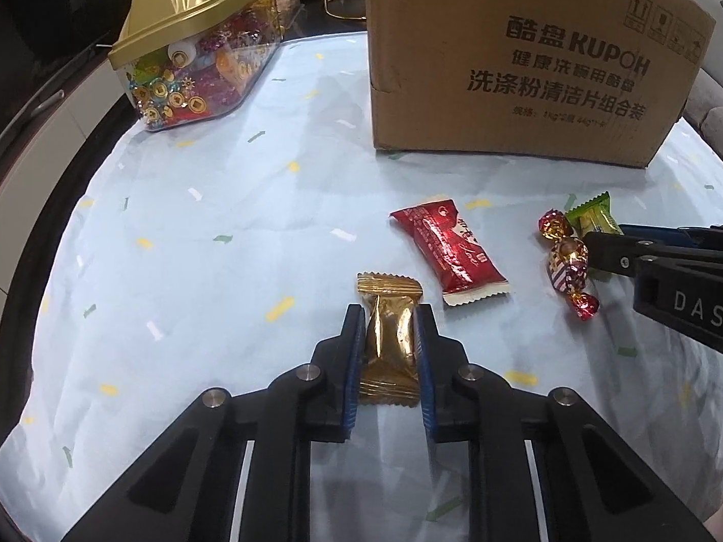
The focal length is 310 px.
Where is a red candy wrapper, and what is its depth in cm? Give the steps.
Position in the image: (467, 273)
Opposite edges: (430, 265), (473, 237)
Size in pixels = sqrt((473 - 430)^2 + (265 - 237)^2) = 51 px
Actual size ≈ 2.3 cm
Distance from the camera = focal length * actual size / size in pixels = 310 * 2.3 / 51 = 14.0 cm
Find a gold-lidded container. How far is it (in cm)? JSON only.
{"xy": [201, 32], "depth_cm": 16.9}
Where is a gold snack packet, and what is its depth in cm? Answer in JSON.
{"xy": [390, 296], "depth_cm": 12.3}
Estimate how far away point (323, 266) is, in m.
0.146
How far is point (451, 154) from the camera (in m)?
0.192
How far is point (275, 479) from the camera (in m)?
0.043
